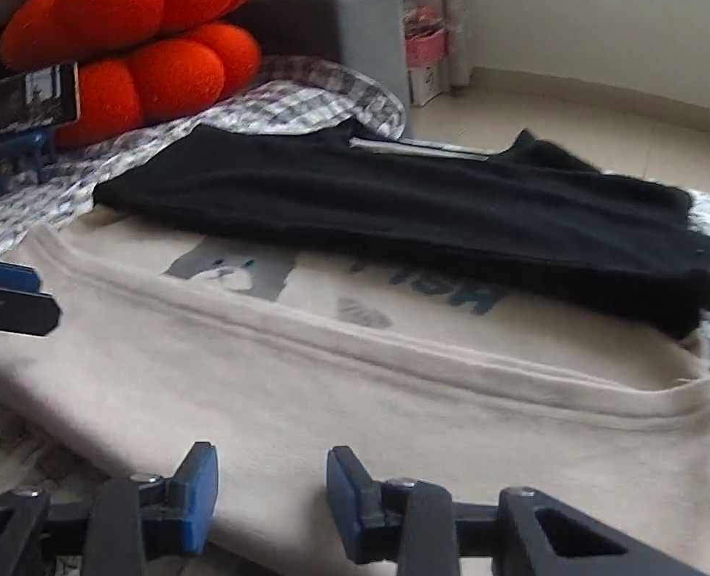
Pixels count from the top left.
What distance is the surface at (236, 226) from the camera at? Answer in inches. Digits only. 12.1
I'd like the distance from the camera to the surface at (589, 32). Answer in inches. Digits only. 68.9
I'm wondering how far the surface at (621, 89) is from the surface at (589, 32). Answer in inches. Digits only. 9.6
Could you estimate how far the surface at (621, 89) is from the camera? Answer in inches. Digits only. 70.5
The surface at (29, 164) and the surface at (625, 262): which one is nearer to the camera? surface at (625, 262)
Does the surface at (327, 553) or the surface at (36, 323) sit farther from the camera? surface at (36, 323)
